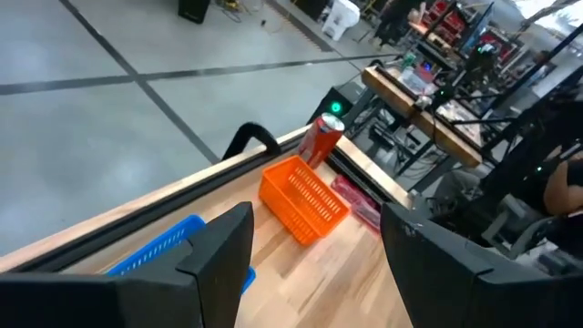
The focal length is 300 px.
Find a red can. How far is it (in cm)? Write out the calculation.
Pixel: (322, 136)
Endpoints: (307, 131), (333, 148)
Apparent size = √((333 - 307)² + (148 - 131)²) = 31 px
Real size ≈ 6.6 cm
Depth = focal length · real size / apparent size = 300 · 6.6 / 31 = 63.9 cm
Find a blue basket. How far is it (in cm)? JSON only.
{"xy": [177, 233], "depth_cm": 36.0}
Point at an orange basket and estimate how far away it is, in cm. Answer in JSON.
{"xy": [306, 199], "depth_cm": 58.5}
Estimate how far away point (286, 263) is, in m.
0.471
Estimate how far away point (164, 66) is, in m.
2.228
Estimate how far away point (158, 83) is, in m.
2.046
